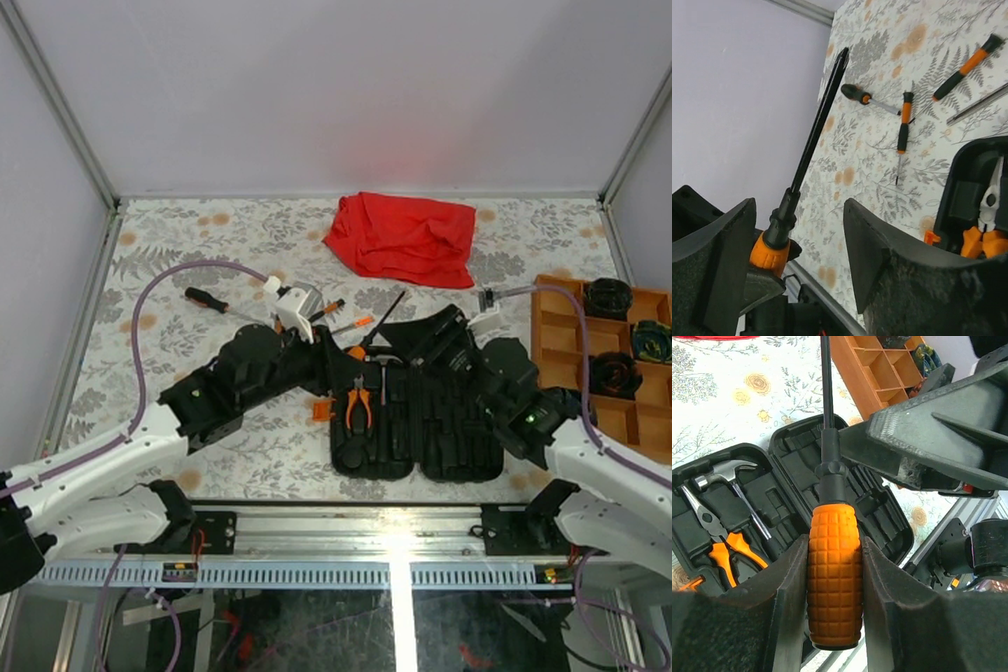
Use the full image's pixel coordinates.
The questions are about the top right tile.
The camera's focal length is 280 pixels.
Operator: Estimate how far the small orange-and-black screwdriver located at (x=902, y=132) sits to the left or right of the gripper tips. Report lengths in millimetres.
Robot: 153 millimetres right
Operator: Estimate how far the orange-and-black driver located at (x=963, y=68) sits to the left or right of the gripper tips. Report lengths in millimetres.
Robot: 197 millimetres right
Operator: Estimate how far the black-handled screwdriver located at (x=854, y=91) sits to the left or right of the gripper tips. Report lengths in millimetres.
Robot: 106 millimetres right
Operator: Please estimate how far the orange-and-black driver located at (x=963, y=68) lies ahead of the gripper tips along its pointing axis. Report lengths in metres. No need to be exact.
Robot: approx. 0.22 metres
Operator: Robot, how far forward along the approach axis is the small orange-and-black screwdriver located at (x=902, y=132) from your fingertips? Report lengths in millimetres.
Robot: approx. 227 millimetres
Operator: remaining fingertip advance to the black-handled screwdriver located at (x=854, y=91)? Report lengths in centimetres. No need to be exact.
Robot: approx. 39 centimetres
